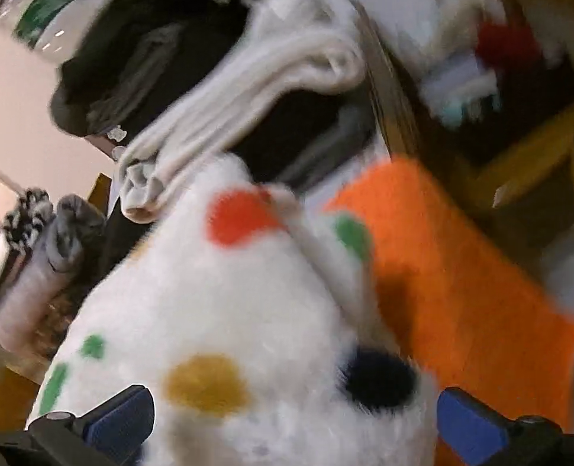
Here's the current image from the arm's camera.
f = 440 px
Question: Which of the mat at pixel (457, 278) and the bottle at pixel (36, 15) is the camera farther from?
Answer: the bottle

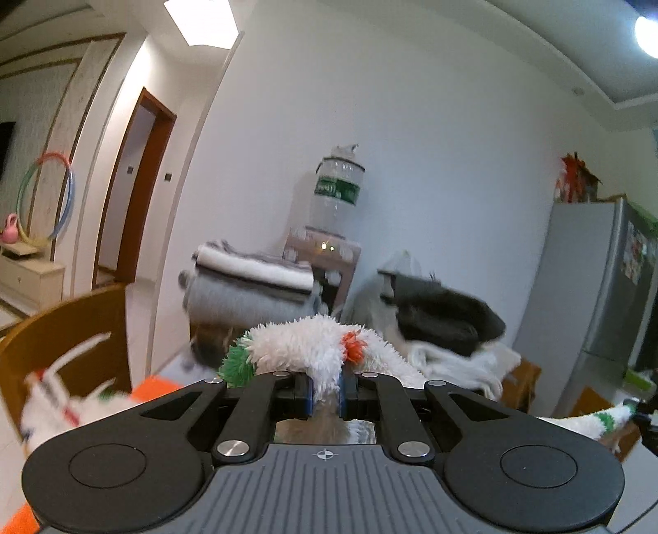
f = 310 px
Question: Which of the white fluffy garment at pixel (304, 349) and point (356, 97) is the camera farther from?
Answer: point (356, 97)

